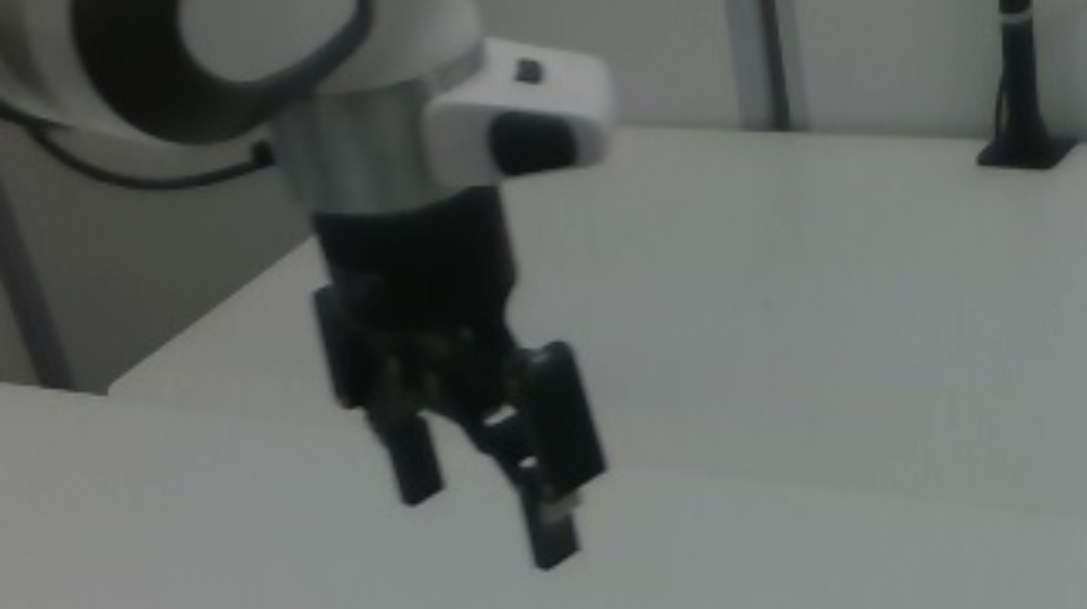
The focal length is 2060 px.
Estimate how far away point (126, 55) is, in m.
0.648
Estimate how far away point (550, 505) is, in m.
0.841
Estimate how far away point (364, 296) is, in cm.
79.7
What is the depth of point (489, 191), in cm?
79.7
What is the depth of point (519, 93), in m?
0.758
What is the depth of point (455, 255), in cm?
79.0
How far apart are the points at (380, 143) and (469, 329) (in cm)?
8.7
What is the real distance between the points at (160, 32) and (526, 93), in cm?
15.3
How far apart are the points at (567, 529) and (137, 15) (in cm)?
28.6
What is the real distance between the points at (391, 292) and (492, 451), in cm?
7.8
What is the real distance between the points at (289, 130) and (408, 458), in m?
0.190
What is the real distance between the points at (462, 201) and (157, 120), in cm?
15.0
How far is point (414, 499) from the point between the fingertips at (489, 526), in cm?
4.5
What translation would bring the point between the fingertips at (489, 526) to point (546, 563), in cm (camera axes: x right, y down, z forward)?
2.8, 1.7, -3.7
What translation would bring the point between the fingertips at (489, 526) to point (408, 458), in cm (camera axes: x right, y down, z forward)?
-3.7, -3.0, 1.3
